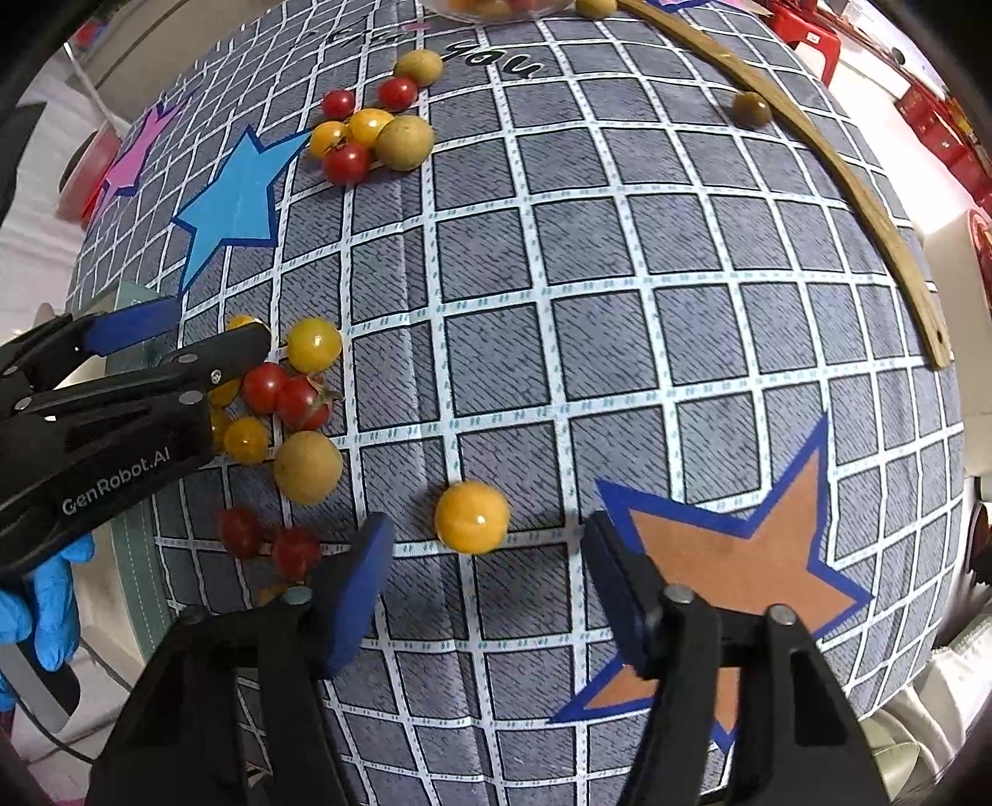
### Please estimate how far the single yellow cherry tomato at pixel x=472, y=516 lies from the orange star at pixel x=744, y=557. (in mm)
That's roughly 106 mm.

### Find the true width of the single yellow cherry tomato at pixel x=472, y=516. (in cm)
Something like 2.4 cm.

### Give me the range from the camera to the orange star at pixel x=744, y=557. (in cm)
11.5 cm from the camera.

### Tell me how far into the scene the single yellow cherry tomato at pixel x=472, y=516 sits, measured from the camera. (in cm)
Looks like 11.5 cm.

